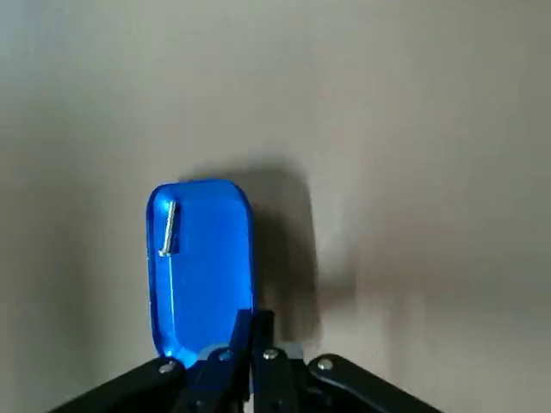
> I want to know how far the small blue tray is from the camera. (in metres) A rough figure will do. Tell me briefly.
Somewhere near 0.17 meters.
